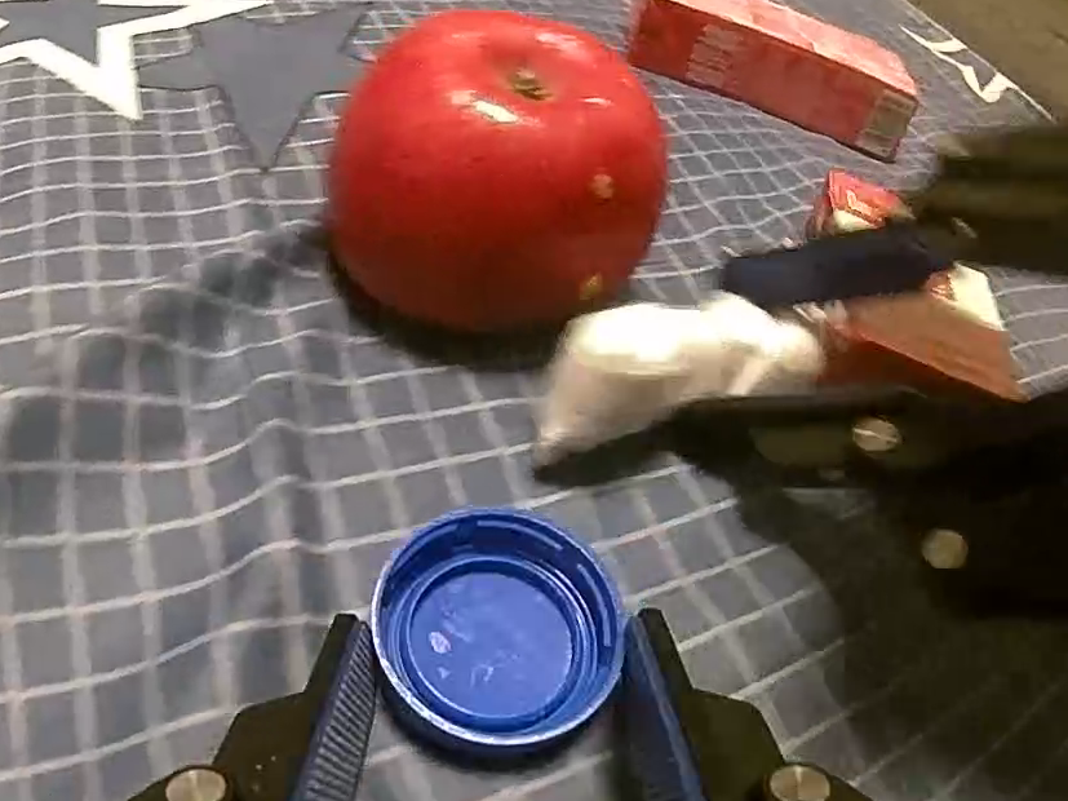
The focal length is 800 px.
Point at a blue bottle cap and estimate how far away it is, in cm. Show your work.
Position in the image: (495, 632)
Edges: (471, 510), (530, 754)
Size in the image = √((530 - 471)² + (754 - 510)²) = 251 px
Actual size ≈ 4.0 cm
Depth = focal length × actual size / size in the image = 800 × 4.0 / 251 = 12.7 cm
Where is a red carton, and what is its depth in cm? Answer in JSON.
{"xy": [766, 54], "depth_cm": 28.5}
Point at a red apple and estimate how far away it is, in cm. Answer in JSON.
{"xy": [495, 164], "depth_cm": 14.9}
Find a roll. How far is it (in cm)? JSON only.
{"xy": [663, 358], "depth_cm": 14.4}
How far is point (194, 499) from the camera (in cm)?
13.2
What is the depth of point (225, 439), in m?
0.142
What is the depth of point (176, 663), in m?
0.114
